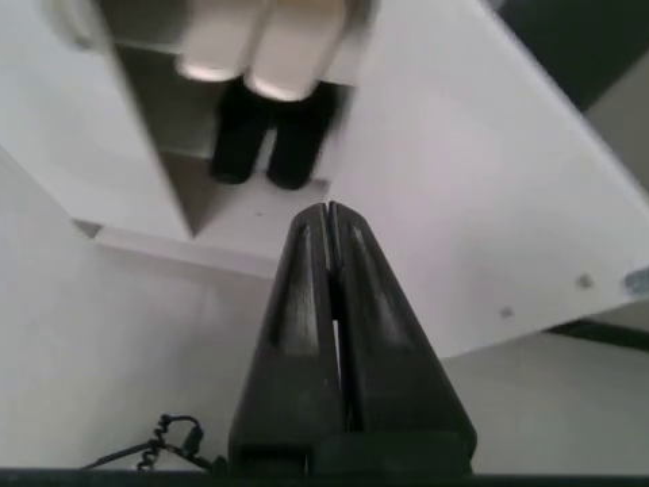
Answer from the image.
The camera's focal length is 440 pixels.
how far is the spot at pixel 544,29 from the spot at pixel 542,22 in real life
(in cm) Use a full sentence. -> The 3D distance between the spot at pixel 542,22 and the spot at pixel 544,29 comes to 0.6 centimeters.
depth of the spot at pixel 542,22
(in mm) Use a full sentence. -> The spot at pixel 542,22 sits 335 millimeters from the camera.
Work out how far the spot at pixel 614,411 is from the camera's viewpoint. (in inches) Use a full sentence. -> Measured from the camera, the spot at pixel 614,411 is 40.4 inches away.
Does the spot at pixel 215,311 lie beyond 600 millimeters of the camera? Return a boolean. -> true
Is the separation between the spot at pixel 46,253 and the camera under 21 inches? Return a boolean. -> false
